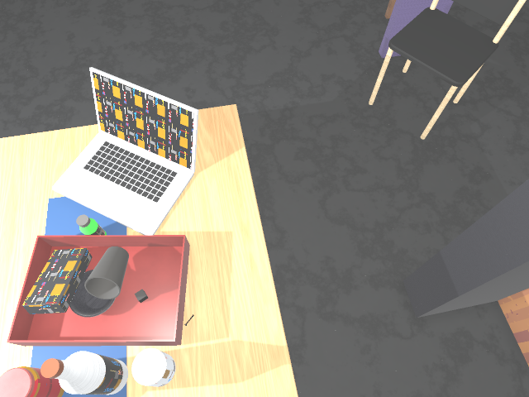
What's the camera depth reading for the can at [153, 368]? About 32 in
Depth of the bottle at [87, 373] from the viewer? About 28 in
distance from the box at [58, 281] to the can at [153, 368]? About 13 in
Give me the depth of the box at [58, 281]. About 36 in
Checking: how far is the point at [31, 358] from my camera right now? About 36 in
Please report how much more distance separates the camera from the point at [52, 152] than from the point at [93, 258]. About 6 in
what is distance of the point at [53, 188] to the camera About 44 in
